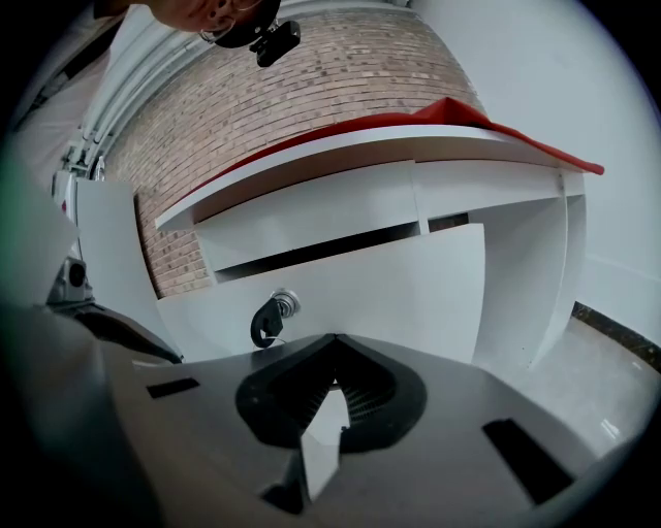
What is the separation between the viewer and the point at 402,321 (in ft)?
0.374

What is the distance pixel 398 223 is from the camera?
193 mm

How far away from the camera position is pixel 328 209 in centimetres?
19.0

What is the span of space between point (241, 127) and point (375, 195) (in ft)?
3.250

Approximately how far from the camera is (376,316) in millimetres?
115

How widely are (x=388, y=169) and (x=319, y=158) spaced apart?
0.317ft

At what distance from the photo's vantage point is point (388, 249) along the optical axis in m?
0.114

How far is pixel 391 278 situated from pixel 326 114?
925 mm

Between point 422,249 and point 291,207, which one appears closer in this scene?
point 422,249

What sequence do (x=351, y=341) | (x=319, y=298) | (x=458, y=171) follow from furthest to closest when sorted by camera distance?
(x=458, y=171), (x=319, y=298), (x=351, y=341)

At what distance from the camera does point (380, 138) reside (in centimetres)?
11.4

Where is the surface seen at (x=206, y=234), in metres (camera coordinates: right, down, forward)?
(-0.194, -0.039, 0.195)

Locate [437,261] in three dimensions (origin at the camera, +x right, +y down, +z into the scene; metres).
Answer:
(0.082, 0.001, 0.112)

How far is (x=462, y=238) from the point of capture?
11.0cm

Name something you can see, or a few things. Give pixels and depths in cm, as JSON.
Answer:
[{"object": "key", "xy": [274, 306], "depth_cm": 10.2}]

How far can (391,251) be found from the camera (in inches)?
4.49

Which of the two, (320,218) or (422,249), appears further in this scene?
(320,218)

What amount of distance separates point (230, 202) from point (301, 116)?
82.2cm
